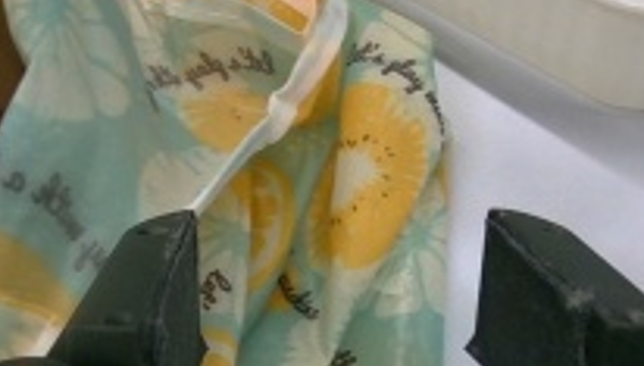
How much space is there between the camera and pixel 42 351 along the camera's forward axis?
0.093 m

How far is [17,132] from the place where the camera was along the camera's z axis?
101 millimetres

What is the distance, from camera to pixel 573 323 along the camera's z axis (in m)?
0.074

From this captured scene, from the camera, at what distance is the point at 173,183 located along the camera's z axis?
0.126m

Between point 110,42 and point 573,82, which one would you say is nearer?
point 110,42

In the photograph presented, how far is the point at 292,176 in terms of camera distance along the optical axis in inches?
6.68

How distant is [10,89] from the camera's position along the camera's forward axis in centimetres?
11.0

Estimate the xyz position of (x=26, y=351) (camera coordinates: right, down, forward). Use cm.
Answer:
(-4.2, 2.4, 9.3)

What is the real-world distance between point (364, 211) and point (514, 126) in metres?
0.059

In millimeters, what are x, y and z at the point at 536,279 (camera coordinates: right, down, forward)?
(26, 12, 83)

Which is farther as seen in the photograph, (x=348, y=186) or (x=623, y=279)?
(x=348, y=186)

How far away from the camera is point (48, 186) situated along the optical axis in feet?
0.335

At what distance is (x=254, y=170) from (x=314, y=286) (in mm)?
32

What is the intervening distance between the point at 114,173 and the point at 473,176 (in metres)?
0.107

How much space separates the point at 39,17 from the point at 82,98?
0.049ft

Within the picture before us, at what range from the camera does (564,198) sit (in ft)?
0.564

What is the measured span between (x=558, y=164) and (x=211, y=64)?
0.092 m

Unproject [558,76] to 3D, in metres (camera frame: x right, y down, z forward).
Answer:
(0.064, -0.028, 0.188)

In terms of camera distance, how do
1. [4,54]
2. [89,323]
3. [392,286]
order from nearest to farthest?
[89,323]
[4,54]
[392,286]

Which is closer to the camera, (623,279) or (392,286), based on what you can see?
(623,279)

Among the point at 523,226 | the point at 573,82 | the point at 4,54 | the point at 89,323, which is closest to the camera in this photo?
the point at 89,323

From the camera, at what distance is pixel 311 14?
164 millimetres

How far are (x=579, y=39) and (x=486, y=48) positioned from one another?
3.8 centimetres
